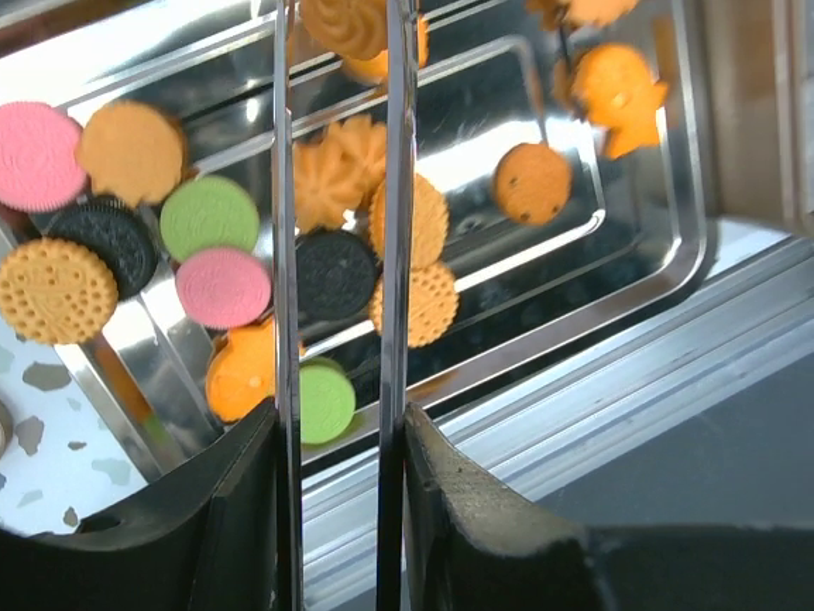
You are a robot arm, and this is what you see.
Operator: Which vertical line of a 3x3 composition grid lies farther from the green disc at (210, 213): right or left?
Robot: right
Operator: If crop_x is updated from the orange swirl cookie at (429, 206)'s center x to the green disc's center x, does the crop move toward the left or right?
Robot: left
